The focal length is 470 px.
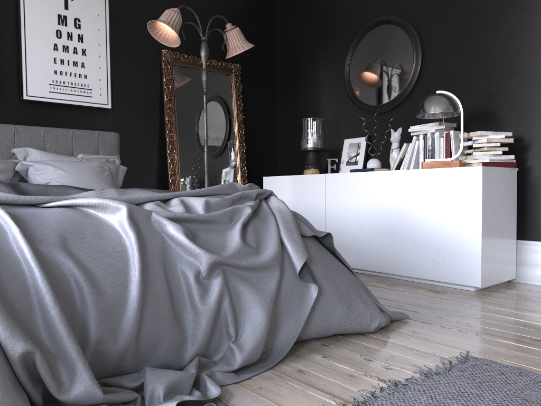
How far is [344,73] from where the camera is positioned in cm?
493

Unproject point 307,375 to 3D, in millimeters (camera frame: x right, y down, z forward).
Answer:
(144, 642, 1843)

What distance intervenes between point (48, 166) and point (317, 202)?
2316 mm

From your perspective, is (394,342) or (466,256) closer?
(394,342)

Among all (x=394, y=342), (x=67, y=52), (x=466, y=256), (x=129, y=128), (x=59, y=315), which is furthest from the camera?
(x=129, y=128)

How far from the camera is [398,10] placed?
443 centimetres

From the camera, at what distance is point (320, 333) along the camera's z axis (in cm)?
222

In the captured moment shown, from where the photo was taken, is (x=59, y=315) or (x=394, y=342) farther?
(x=394, y=342)

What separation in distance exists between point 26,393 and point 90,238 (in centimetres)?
57

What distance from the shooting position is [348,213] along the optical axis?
414cm

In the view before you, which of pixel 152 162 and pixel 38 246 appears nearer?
pixel 38 246

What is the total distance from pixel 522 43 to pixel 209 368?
133 inches

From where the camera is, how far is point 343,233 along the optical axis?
13.8ft

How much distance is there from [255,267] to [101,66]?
3.25m

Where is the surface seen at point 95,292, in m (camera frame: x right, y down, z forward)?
(-0.61, 0.28, 1.63)

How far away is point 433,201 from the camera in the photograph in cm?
350

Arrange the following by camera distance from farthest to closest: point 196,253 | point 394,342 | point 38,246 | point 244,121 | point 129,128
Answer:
point 244,121 > point 129,128 > point 394,342 > point 196,253 > point 38,246

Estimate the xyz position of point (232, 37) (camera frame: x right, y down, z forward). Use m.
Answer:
(-0.37, -1.69, 4.53)

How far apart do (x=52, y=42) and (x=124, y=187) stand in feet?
4.71

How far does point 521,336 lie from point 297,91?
3925mm

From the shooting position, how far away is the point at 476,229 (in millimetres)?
3248

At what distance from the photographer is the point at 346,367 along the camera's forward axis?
75.8 inches

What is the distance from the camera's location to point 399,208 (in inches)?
147
